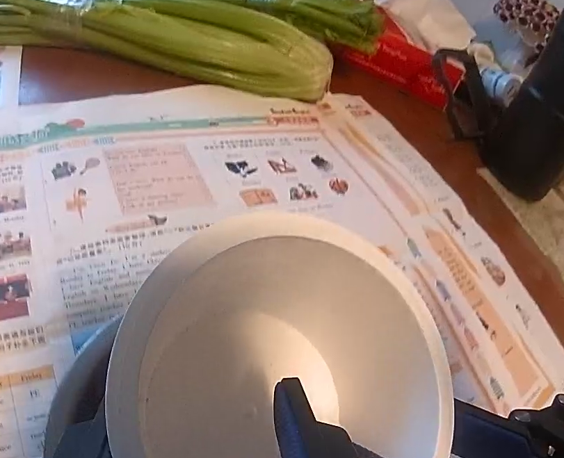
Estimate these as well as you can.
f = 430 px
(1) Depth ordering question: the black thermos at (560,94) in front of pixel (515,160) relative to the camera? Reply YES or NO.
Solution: YES
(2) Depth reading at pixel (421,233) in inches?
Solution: 12.9 inches
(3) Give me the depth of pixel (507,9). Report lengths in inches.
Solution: 25.1 inches
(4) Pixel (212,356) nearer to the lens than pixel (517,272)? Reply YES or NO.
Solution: YES
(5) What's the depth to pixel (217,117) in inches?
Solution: 13.6 inches
